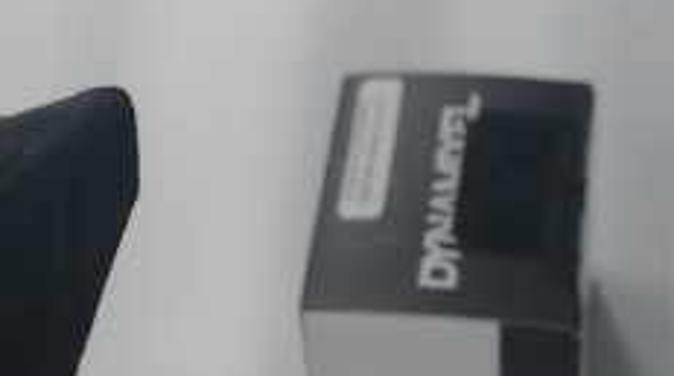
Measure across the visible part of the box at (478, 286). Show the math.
Actual size ~ 4.6 cm
Edges: (308, 281), (582, 290)
Size in the image = sqrt((582 - 308)**2 + (290 - 281)**2) = 274 px
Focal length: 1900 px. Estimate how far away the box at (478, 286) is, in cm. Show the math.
Distance from the camera = focal length * actual size / size in the image = 1900 * 4.6 / 274 = 31.9 cm
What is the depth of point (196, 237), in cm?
40.2
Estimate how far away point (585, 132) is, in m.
0.345
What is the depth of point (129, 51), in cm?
44.6
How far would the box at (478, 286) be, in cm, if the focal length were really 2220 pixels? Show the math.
Distance from the camera = focal length * actual size / size in the image = 2220 * 4.6 / 274 = 37.3 cm
